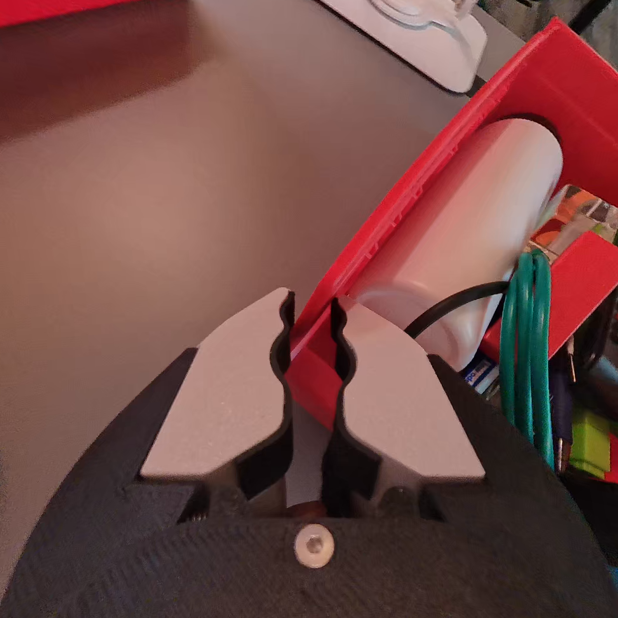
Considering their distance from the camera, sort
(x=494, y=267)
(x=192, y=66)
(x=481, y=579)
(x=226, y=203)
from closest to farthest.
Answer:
1. (x=481, y=579)
2. (x=494, y=267)
3. (x=226, y=203)
4. (x=192, y=66)

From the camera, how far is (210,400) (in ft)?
0.259

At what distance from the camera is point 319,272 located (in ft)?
0.719

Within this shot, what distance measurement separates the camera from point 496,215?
0.571 feet

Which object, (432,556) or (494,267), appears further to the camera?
(494,267)

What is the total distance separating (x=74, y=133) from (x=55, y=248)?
0.251ft

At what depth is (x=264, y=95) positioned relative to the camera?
0.260 m

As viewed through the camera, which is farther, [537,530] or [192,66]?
[192,66]

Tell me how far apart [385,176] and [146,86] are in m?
0.181

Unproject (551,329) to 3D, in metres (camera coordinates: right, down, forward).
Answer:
(0.124, 0.011, 0.168)

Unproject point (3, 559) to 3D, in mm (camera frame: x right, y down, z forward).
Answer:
(-118, 97, 128)

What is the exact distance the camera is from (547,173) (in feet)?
0.679

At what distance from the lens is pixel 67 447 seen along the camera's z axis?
0.481 feet

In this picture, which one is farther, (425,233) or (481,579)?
(425,233)

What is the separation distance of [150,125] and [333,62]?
7.13 inches

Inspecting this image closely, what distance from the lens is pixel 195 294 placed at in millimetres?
188

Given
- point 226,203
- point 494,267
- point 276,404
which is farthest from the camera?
point 226,203

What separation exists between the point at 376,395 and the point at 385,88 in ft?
1.076

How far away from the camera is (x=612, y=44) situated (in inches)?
101.45

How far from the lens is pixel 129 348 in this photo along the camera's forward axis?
0.552ft

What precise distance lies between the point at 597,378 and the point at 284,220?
0.666ft

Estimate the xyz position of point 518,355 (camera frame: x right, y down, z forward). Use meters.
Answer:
(0.087, 0.019, 0.135)

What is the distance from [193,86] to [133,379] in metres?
0.207
